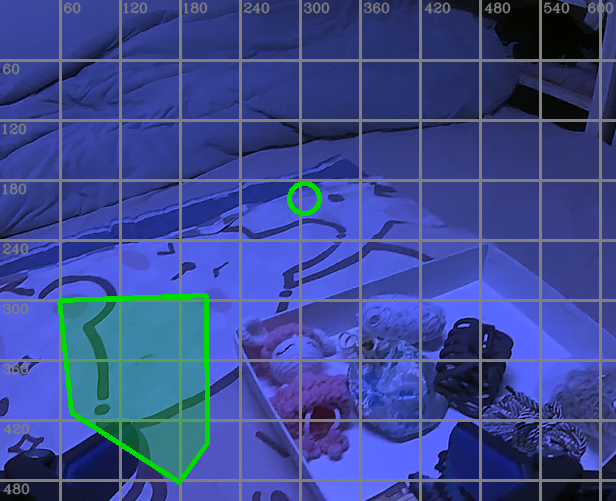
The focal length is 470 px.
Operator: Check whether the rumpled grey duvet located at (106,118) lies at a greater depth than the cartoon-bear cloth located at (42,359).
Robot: yep
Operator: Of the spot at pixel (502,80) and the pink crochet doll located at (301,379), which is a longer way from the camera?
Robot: Between the pink crochet doll located at (301,379) and the spot at pixel (502,80), the one that lies farther from the camera is the spot at pixel (502,80).
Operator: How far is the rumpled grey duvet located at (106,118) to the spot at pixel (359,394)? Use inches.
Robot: Between the rumpled grey duvet located at (106,118) and the spot at pixel (359,394), the distance is 26.3 inches.
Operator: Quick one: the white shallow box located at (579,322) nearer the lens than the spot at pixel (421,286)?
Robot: yep
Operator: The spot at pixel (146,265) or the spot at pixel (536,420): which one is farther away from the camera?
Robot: Depth comparison of the spot at pixel (146,265) and the spot at pixel (536,420): the farther is the spot at pixel (146,265).
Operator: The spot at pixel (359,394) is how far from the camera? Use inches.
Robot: The spot at pixel (359,394) sits 14.6 inches from the camera.
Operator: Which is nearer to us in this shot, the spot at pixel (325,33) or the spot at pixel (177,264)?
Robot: Between the spot at pixel (325,33) and the spot at pixel (177,264), the one more in the foreground is the spot at pixel (177,264).
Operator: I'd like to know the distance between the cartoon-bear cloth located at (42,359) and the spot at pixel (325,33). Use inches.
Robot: The estimated distance from the spot at pixel (325,33) to the cartoon-bear cloth located at (42,359) is 40.0 inches.
